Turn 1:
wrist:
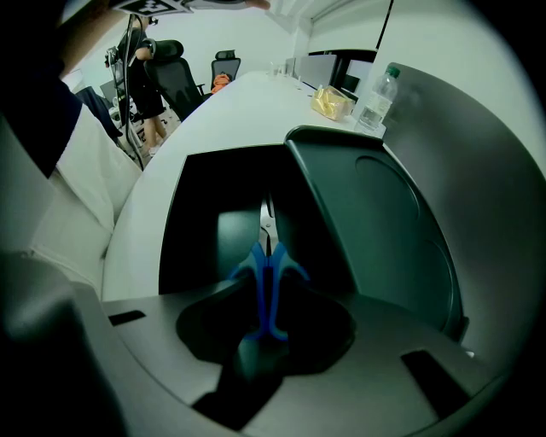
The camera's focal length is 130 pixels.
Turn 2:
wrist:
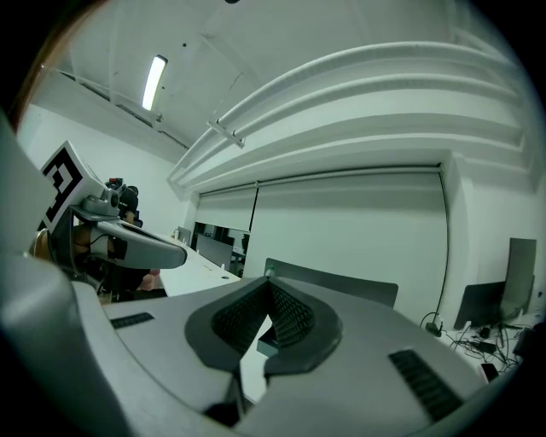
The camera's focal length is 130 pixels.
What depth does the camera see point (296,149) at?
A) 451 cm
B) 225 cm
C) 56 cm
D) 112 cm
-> D) 112 cm
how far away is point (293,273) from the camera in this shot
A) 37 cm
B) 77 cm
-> B) 77 cm
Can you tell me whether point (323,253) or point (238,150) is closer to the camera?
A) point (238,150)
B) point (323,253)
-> B) point (323,253)
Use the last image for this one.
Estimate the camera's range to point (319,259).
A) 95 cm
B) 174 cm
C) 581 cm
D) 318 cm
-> A) 95 cm
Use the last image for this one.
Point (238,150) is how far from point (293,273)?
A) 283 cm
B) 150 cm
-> B) 150 cm
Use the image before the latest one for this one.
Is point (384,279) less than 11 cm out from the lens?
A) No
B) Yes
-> B) Yes
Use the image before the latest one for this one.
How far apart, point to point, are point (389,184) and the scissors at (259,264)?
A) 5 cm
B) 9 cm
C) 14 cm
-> C) 14 cm
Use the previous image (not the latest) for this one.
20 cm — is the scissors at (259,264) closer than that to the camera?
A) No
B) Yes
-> B) Yes
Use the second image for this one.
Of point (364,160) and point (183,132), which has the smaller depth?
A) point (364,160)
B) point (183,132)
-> A) point (364,160)
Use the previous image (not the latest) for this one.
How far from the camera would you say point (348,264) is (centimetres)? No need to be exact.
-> 6 cm
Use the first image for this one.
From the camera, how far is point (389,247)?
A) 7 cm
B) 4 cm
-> A) 7 cm
